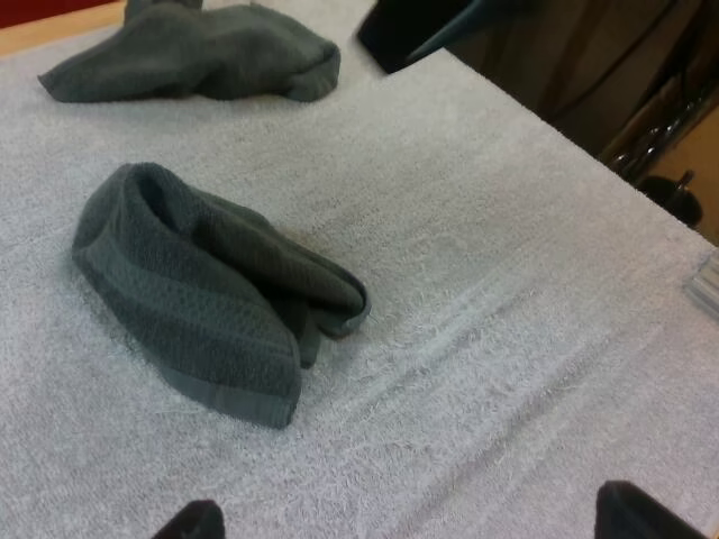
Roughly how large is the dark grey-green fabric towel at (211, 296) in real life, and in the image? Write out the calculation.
True span ≈ 15.7 cm
Edge pixels: (82, 213), (312, 362)
Span in the image = √((312 − 82)² + (362 − 213)²) = 274 px
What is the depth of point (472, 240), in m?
0.500
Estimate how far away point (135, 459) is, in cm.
34.2
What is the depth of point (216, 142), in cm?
49.1
